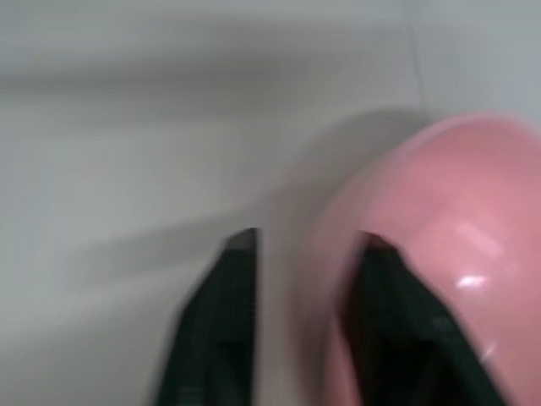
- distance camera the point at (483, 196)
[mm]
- approximately 132 mm
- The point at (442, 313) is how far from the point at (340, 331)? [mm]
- approximately 23 mm
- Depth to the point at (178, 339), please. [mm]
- approximately 64 mm
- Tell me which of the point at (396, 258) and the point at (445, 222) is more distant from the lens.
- the point at (445, 222)
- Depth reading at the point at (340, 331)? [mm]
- approximately 79 mm
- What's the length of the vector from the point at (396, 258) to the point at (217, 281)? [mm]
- approximately 40 mm
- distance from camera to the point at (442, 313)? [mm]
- approximately 68 mm
